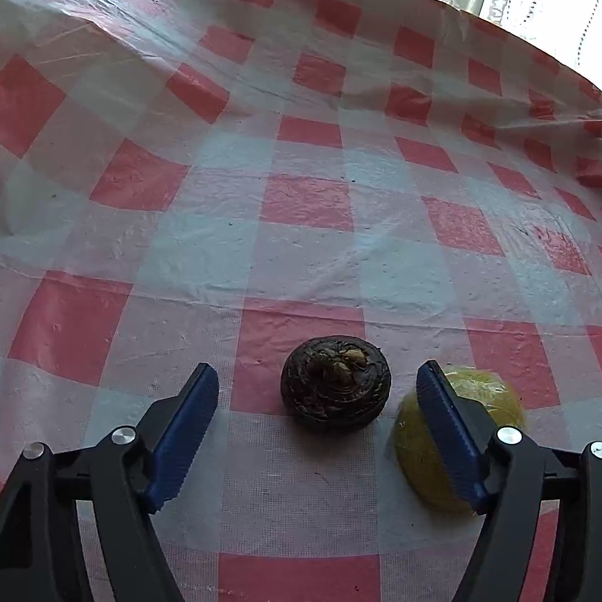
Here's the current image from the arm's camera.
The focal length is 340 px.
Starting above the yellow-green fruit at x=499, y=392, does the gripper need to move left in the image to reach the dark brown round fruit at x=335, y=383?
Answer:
yes
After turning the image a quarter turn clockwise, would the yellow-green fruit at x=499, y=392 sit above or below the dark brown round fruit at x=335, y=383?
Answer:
below
